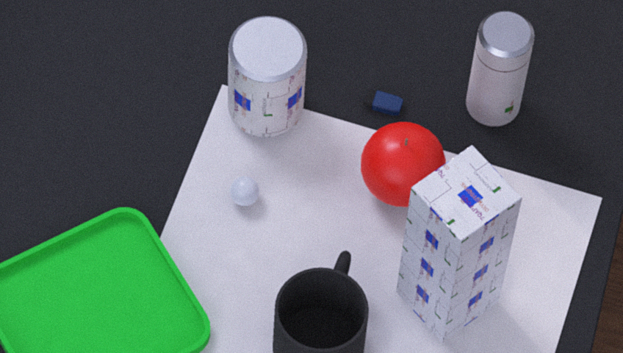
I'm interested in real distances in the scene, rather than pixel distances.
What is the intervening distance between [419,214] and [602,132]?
325 millimetres

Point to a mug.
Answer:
(321, 312)

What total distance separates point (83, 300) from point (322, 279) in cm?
22.9

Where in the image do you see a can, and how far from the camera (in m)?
[267, 76], 2.341 m

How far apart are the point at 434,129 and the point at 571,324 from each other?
0.245 meters

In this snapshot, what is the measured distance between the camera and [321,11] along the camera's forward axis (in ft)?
8.242

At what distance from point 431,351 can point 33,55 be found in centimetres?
50.0

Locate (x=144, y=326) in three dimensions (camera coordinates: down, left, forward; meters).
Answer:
(0.139, 0.156, 2.326)

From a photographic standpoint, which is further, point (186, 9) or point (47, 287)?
point (186, 9)

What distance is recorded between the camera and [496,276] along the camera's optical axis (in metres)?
2.296

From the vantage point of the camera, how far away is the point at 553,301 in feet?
7.739

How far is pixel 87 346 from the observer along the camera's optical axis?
231.4 cm

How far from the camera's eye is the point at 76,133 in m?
2.431

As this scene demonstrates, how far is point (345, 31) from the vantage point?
2.501 metres

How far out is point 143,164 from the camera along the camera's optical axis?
241.7cm

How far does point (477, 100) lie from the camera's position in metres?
2.421

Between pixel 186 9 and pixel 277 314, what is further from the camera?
pixel 186 9

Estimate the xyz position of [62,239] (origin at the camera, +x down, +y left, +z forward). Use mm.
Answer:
(59, 235, 2359)
